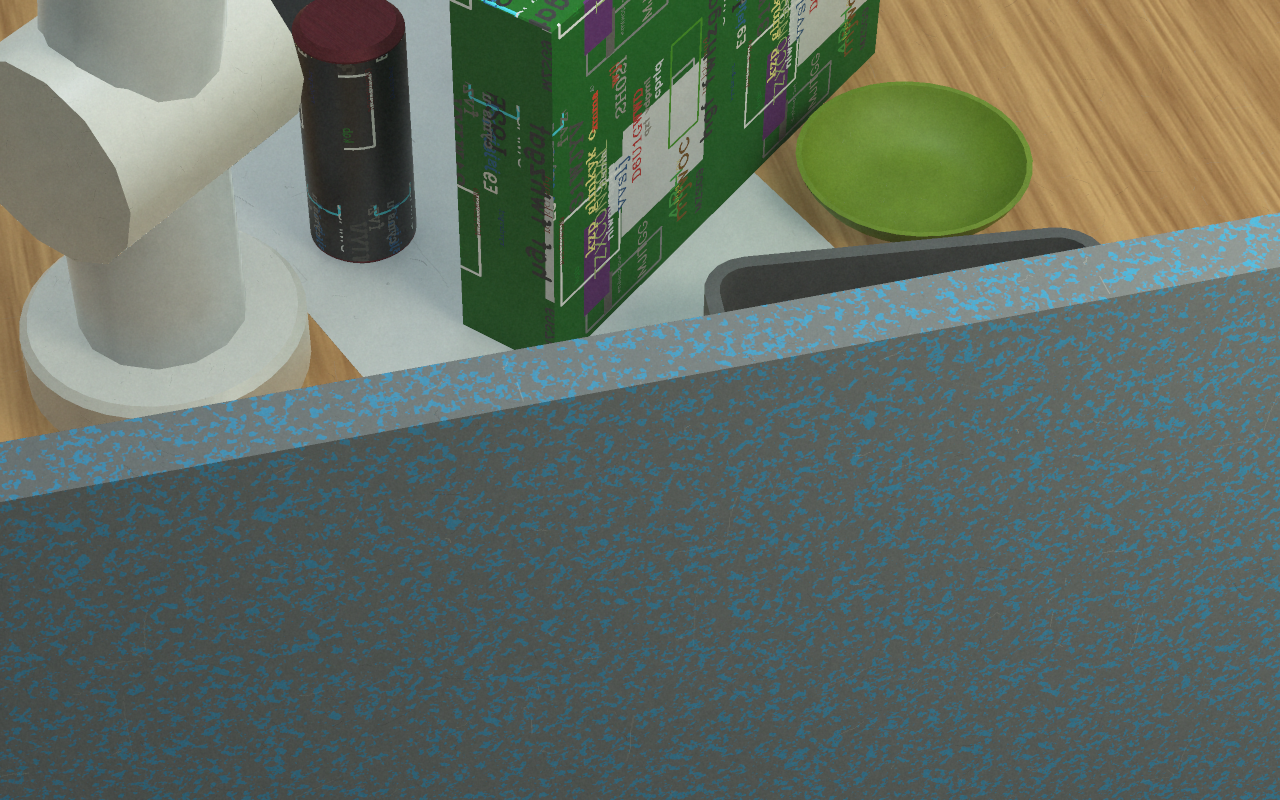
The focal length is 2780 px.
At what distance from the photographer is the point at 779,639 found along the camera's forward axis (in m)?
0.793

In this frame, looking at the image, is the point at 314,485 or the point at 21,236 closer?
the point at 314,485

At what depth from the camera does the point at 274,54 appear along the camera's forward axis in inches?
47.43

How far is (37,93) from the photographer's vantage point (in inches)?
45.24

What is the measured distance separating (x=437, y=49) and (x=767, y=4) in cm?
22.3

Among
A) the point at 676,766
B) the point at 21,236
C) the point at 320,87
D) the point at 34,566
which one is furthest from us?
the point at 21,236

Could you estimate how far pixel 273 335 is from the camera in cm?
129.4

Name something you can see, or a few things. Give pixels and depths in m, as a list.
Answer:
- can [356,128]: 1.313 m

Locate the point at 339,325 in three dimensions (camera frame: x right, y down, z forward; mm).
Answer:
(-146, -36, 1349)

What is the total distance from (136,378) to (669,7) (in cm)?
29.7

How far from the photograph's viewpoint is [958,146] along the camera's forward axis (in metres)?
1.436

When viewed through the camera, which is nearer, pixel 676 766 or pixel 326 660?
pixel 326 660

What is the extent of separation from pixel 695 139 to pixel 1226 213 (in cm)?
28.1

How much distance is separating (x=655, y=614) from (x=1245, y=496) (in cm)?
17.7

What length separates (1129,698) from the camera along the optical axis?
0.862 meters

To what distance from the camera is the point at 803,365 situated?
714 millimetres

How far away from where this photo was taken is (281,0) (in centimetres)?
151.4

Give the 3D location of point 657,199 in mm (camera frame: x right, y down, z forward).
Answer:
(8, -97, 1345)
